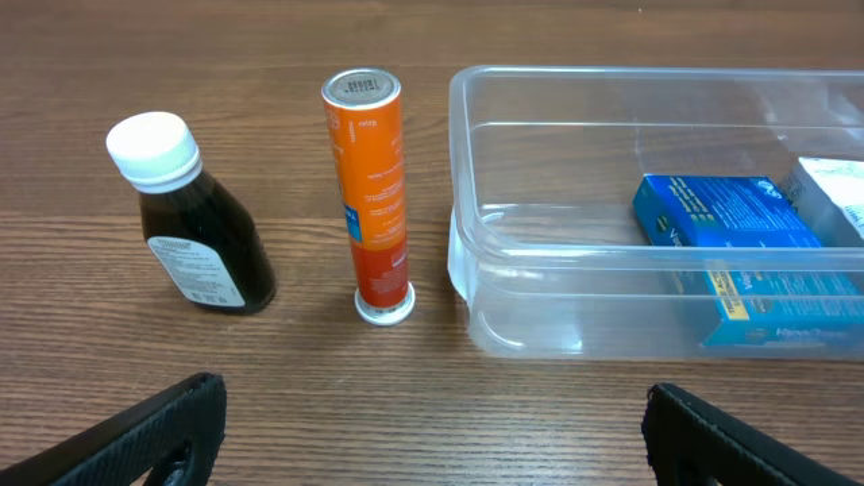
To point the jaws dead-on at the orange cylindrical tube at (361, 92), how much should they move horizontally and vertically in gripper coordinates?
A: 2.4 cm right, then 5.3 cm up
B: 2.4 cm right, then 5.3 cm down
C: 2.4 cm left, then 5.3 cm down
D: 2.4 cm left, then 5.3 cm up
D: 2.4 cm left, then 5.3 cm up

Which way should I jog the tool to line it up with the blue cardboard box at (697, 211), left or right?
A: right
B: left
A: right

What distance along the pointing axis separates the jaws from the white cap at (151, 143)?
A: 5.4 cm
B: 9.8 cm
B: 9.8 cm

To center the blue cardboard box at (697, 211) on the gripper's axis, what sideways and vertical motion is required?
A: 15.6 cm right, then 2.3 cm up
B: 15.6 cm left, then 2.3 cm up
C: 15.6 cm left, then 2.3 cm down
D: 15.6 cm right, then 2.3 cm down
D: 15.6 cm right, then 2.3 cm down

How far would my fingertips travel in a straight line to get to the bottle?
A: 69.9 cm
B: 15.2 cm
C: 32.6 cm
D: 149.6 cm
B: 15.2 cm

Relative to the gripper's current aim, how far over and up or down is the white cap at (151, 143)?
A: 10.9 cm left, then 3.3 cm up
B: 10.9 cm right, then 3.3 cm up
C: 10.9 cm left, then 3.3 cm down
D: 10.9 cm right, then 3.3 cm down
A: 10.9 cm left, then 3.3 cm up

